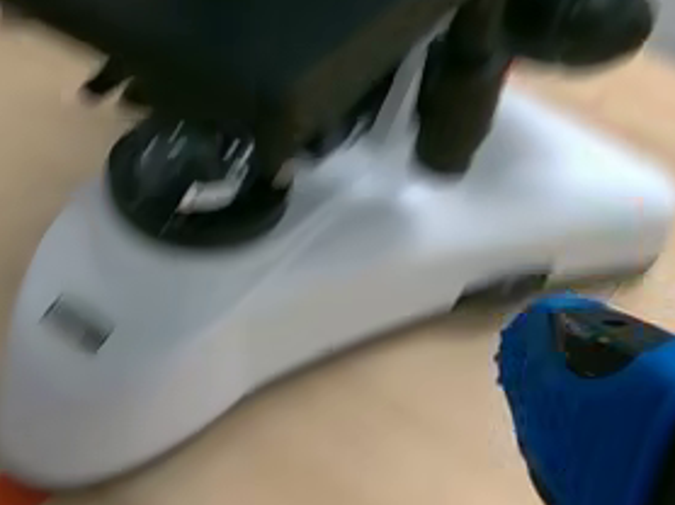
Operator: pixel 462,484 further from lens than pixel 596,435
a. Yes b. No
Robot: a. Yes
Operator: Which is further into the scene, pixel 295,229 or pixel 542,91?
a. pixel 295,229 b. pixel 542,91
Robot: b. pixel 542,91
Operator: Q: distance between pixel 246,457 and pixel 185,367?
a. 4.0 cm b. 2.8 cm c. 5.6 cm d. 8.0 cm
Robot: c. 5.6 cm
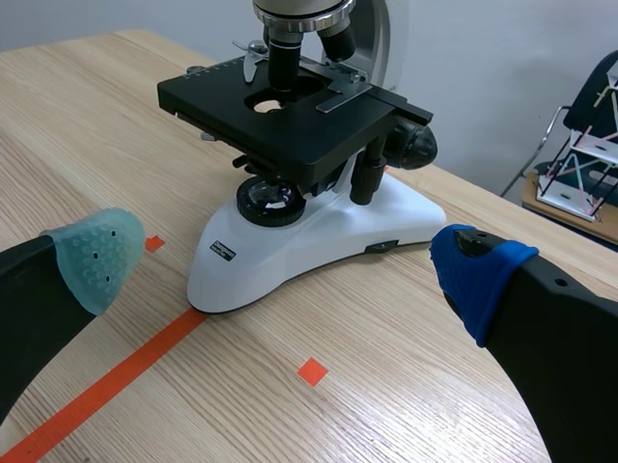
Operator: pixel 329,211 further from lens than pixel 324,414
a. Yes b. No
Robot: a. Yes
Operator: Which is further into the scene, pixel 74,79 or pixel 215,171?
a. pixel 74,79 b. pixel 215,171
Robot: a. pixel 74,79
Operator: Q: distance between pixel 214,25 and pixel 63,22?
a. 139.3 cm b. 80.1 cm c. 46.1 cm d. 242.2 cm
Robot: c. 46.1 cm
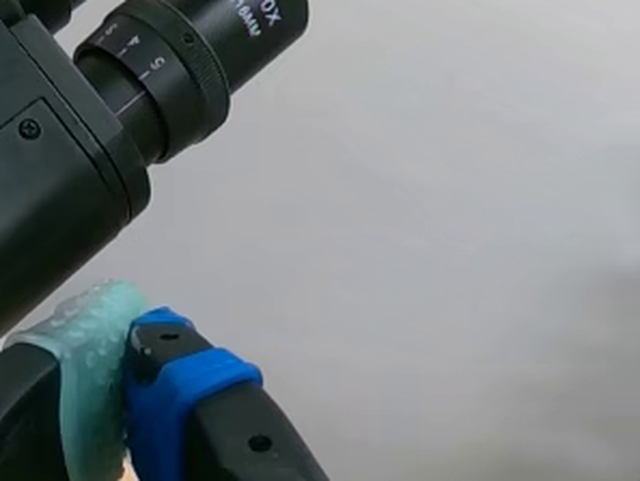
Operator: pixel 195,128 further from lens than pixel 488,162
a. No b. Yes
Robot: a. No
Operator: Which is further into the scene, pixel 20,234 or pixel 285,134?
a. pixel 20,234 b. pixel 285,134
Robot: b. pixel 285,134
Operator: Q: distance between pixel 285,134 and pixel 410,117?
a. 16.0 cm b. 4.6 cm c. 8.6 cm
Robot: a. 16.0 cm
